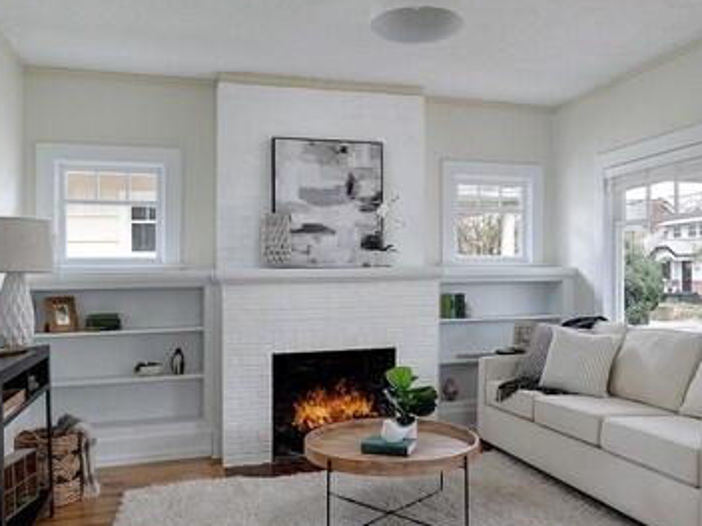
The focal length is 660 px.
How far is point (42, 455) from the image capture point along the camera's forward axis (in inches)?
141

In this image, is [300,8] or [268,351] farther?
[268,351]

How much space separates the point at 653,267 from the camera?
4615 millimetres

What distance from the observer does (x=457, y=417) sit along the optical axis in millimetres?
5201

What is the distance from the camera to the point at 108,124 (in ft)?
15.5

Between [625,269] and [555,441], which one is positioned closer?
[555,441]

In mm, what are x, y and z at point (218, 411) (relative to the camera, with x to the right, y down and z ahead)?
(-916, 1038, 4575)

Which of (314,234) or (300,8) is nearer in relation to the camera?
(300,8)

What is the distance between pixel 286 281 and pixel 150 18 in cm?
178

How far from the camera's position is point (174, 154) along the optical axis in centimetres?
479

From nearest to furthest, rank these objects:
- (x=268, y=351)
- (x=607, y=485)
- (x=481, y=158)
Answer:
(x=607, y=485) → (x=268, y=351) → (x=481, y=158)

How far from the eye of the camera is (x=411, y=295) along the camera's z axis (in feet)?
15.7

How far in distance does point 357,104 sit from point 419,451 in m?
2.82

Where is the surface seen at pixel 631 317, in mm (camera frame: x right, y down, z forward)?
(2109, 413, 4800)

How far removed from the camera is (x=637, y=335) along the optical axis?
4012 mm

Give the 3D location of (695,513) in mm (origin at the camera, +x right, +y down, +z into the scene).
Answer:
(1440, 1047, 2619)

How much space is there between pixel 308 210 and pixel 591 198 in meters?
2.22

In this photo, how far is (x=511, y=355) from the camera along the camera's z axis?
457 cm

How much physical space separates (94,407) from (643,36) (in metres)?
4.28

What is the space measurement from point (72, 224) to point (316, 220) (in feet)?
5.52

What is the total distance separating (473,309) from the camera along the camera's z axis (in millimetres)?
5383

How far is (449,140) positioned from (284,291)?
192cm

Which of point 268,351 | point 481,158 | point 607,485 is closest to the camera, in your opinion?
point 607,485
